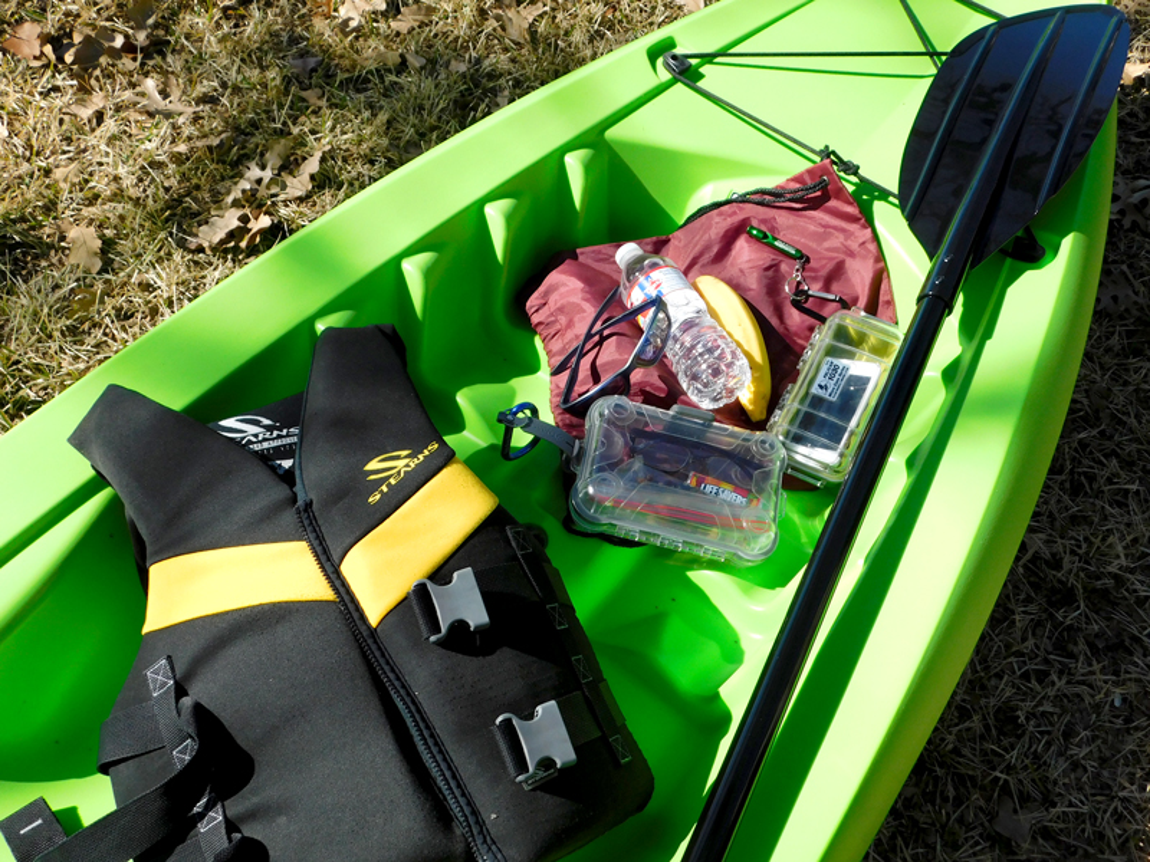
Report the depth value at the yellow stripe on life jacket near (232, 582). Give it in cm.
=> 81.6 cm.
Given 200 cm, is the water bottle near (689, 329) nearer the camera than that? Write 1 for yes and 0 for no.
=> 1
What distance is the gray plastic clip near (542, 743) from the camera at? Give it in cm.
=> 77.1 cm.
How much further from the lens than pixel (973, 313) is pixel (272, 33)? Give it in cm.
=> 52.4 cm.
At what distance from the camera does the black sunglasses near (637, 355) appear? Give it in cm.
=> 100.0 cm.
